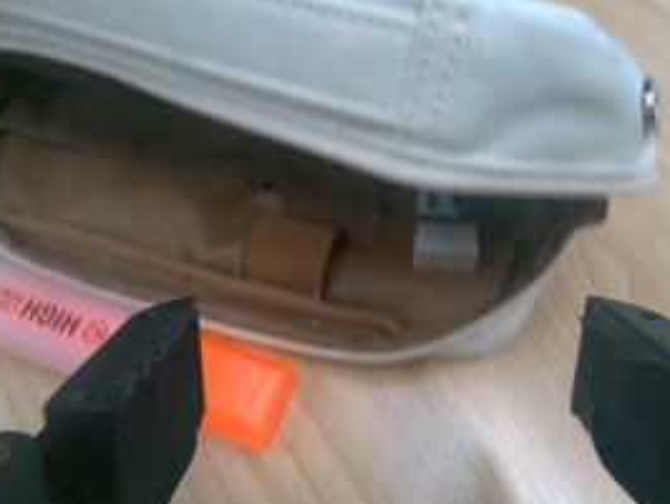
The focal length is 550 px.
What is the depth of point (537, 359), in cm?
15.6
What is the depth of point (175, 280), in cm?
16.6
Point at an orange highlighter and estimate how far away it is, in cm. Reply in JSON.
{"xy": [26, 313], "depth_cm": 15.8}
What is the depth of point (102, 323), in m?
0.156
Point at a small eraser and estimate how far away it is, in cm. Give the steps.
Pixel: (444, 238)
Edges: (414, 244), (476, 247)
Span in the image = √((476 - 414)² + (247 - 244)²) = 62 px
Real span ≈ 1.7 cm
Depth = focal length · real span / span in the image = 550 · 1.7 / 62 = 15.1 cm
